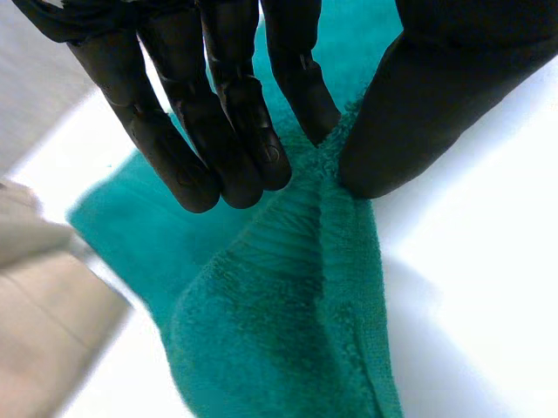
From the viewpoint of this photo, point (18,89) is 53 cm away.
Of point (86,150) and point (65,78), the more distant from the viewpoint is point (65,78).
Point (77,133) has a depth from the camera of 50 cm.
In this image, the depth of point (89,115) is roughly 52 cm.
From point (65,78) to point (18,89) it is 7 cm.
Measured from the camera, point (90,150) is 43 cm away.
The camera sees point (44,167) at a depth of 48 cm.
